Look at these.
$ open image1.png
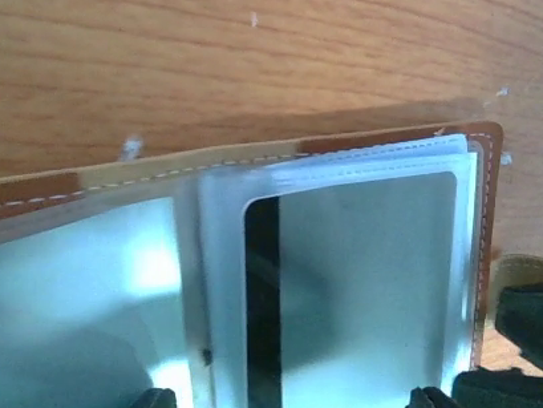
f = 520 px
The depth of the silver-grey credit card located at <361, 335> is 11.0 cm.
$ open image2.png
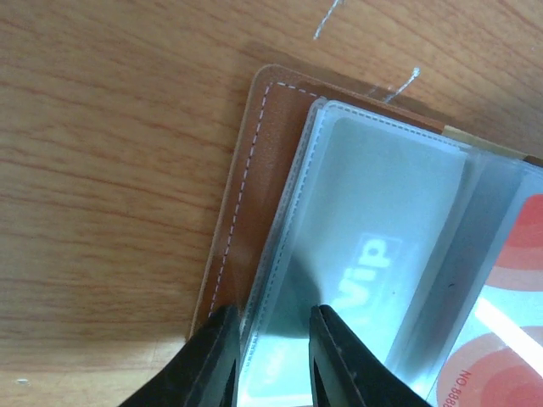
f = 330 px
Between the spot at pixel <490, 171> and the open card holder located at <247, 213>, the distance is 7.7 cm.
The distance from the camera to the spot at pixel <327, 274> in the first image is 10.3 cm.
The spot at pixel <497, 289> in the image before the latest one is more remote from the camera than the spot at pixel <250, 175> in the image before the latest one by 6.0 cm.
